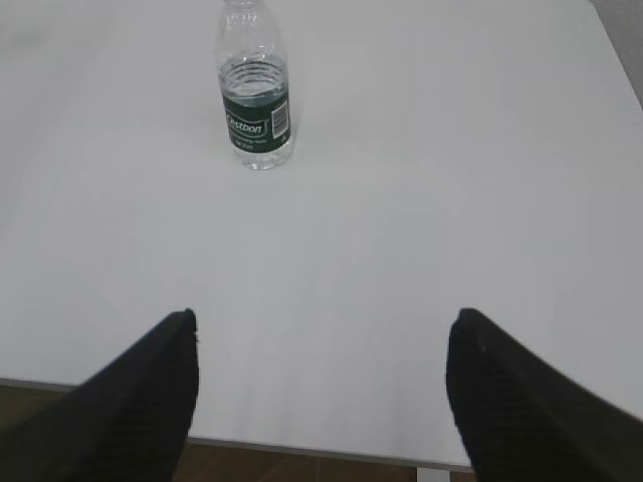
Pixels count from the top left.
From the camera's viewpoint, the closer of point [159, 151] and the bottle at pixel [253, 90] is the bottle at pixel [253, 90].
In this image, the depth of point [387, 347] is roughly 35.7 cm.
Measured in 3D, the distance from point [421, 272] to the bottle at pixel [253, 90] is 19.9 cm.
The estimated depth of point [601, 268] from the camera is 40.0 cm.
